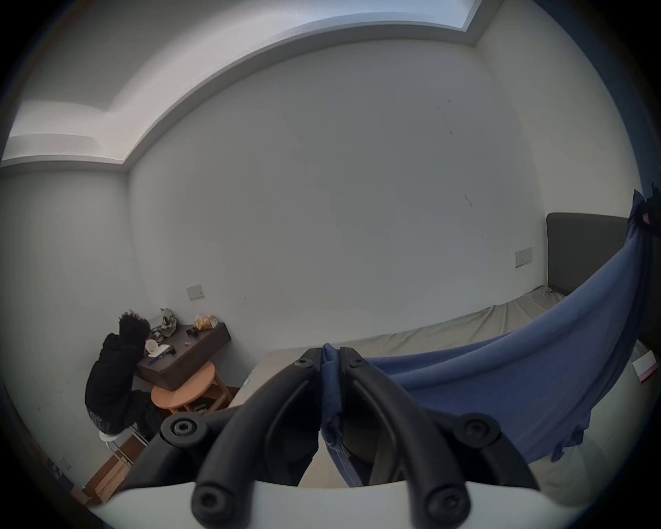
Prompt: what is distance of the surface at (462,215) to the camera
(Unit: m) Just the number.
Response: 0.856

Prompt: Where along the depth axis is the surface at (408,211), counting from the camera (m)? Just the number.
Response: 0.896

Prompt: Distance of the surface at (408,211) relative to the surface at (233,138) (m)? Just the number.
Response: 1.090

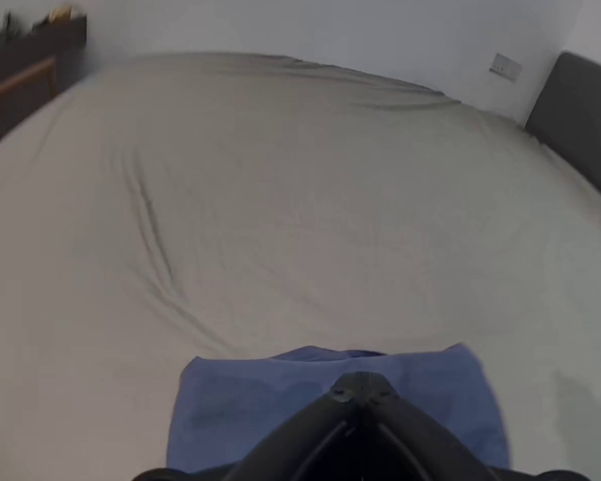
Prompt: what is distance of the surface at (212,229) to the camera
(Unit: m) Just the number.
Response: 0.333

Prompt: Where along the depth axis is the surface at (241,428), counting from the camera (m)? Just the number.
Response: 0.155

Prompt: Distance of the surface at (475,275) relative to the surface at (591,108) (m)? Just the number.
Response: 1.197

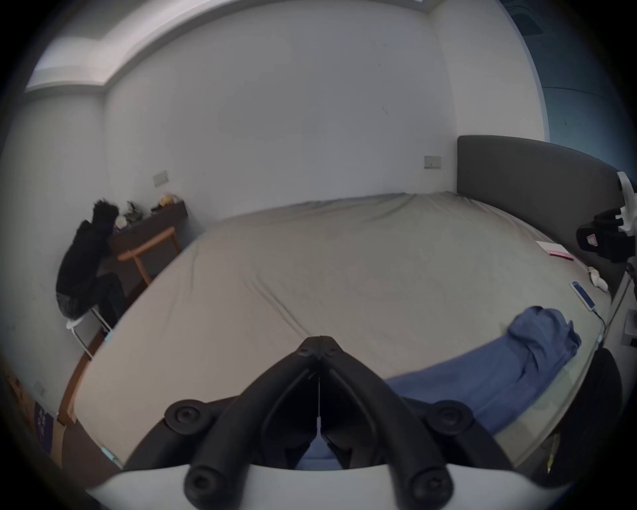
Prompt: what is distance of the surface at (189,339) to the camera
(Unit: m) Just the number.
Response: 0.362

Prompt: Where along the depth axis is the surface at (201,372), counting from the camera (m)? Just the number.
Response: 0.286

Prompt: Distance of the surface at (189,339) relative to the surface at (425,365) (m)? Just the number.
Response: 0.511

